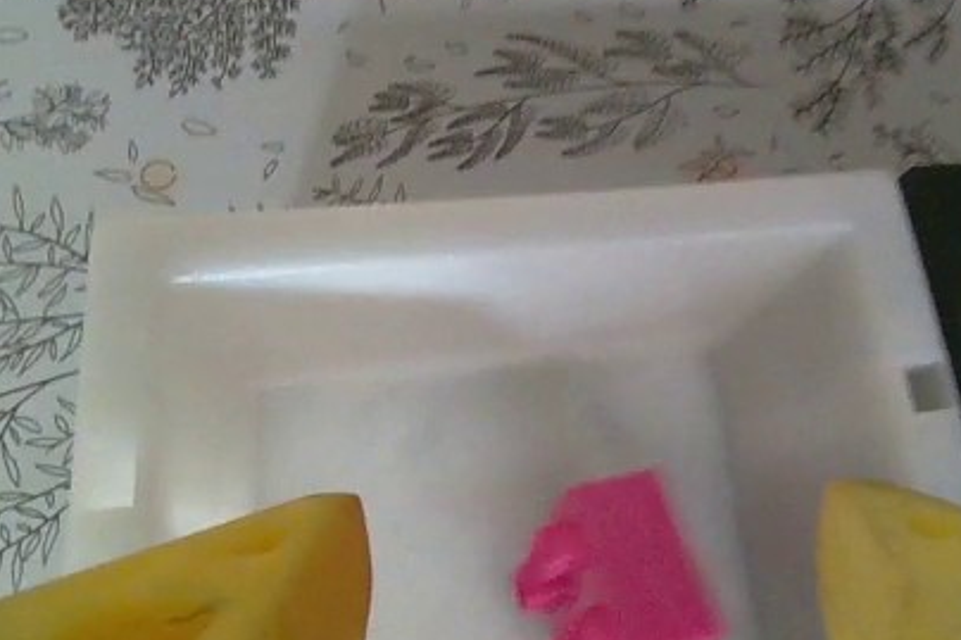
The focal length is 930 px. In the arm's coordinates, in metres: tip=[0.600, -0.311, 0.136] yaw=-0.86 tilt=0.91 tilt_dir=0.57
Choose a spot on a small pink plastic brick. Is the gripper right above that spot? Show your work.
Small pink plastic brick: pixel (607, 572)
Going straight down, the gripper lands at: (513, 581)
Gap right in the image ≈ 0.016 m
Gap up in the image ≈ 0.000 m
Image right, in the arm's axes = (cos(yaw), sin(yaw)) = (cos(-0.86), sin(-0.86)) = (0.652, -0.758)
Image up, in the arm's axes = (-sin(yaw), cos(yaw)) = (0.758, 0.652)
Move = gap right × image right + gap up × image up = 0.016 × (0.652, -0.758) + 0.000 × (0.758, 0.652) = (0.010, -0.012) m
Target = tip + move = (0.600, -0.311) + (0.010, -0.012) = (0.610, -0.323) m
Length of the move = √(0.010² + (-0.012)²) = 0.016 m
Lined up (within 0.02 m)? 0.016 < 0.02, so yes
